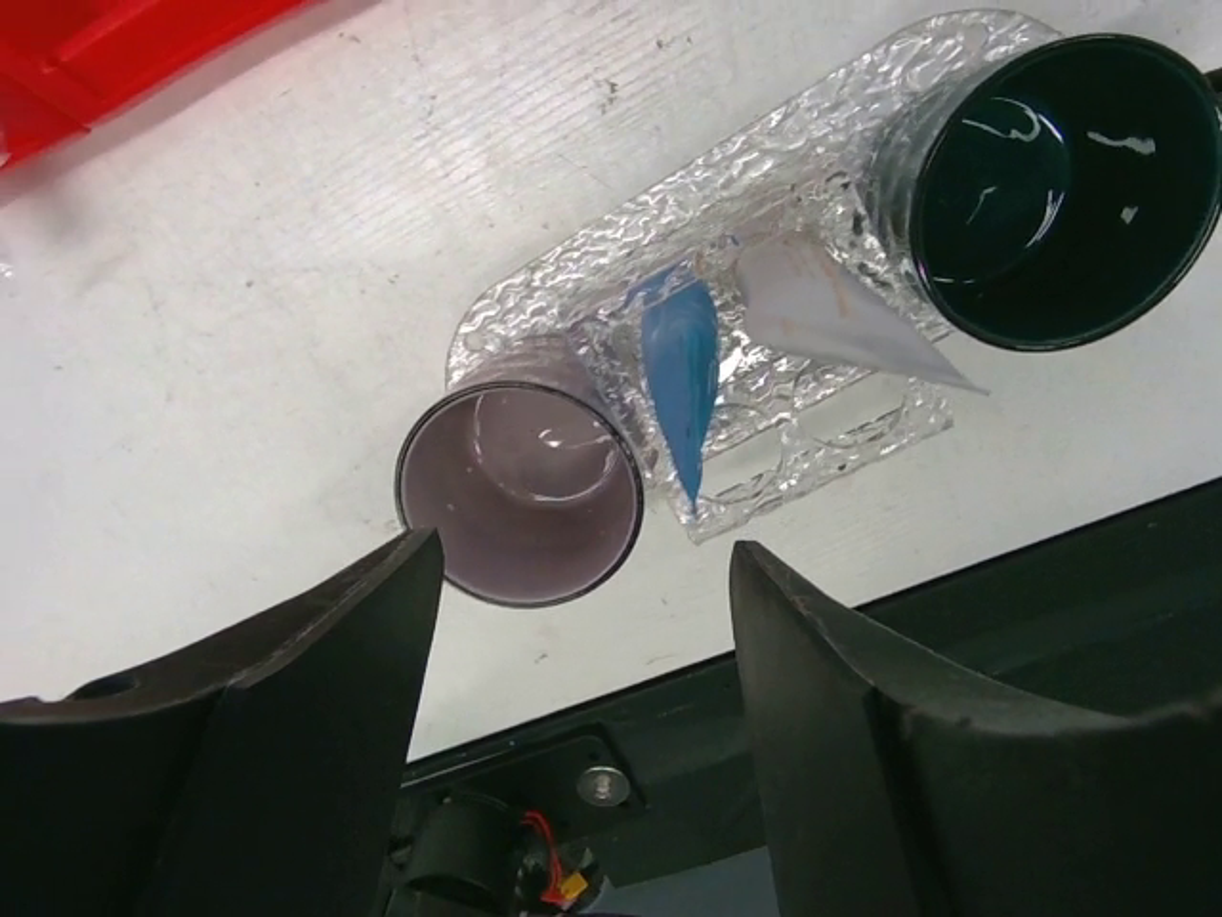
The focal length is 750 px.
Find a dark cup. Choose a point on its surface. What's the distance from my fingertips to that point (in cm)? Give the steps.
Where the fingertips would meet: pixel (581, 553), depth ≈ 14.9 cm
Dark cup: pixel (1045, 190), depth ≈ 28.5 cm
Forward = object depth - fingertip depth = 28.5 - 14.9 = 13.6 cm
Right of the fingertips ≈ 17.3 cm
Down from the fingertips ≈ -12.3 cm
Straight-line distance = sqrt(forward^2 + right^2 + down^2) = sqrt(13.6^2 + 17.3^2 + (-12.3)^2) = 25.2 cm
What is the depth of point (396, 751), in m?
0.122
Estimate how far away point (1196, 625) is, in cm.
36.9
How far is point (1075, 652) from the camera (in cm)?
37.9
